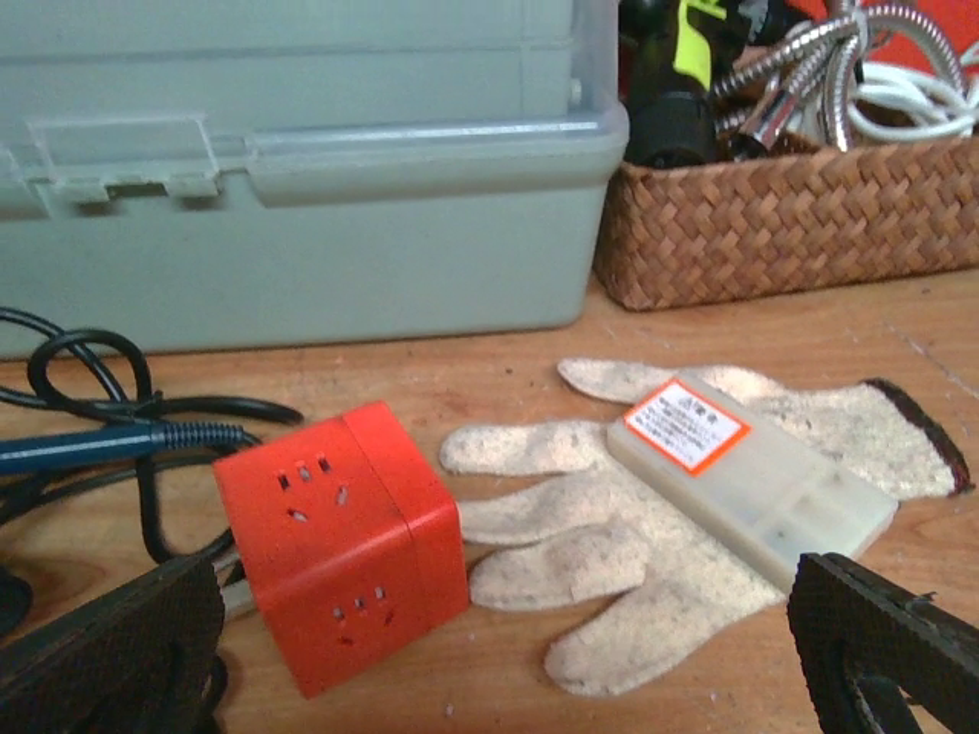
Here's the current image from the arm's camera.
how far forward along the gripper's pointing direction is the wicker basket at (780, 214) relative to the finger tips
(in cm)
25.7 centimeters.
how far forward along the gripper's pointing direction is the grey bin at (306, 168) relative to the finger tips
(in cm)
19.4 centimeters.
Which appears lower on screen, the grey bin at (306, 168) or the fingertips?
The fingertips.
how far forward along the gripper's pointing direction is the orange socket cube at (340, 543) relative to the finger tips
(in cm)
5.4 centimeters.
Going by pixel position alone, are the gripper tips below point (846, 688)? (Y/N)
N.
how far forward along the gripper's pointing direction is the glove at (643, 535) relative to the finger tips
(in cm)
10.4 centimeters.
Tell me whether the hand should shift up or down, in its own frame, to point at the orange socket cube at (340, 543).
Down.
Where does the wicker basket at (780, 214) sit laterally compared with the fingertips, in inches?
Right: 5.9 inches.
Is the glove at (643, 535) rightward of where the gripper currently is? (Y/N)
Y.
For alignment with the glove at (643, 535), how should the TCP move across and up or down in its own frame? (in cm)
Right: 5.2 centimeters and down: 7.9 centimeters.
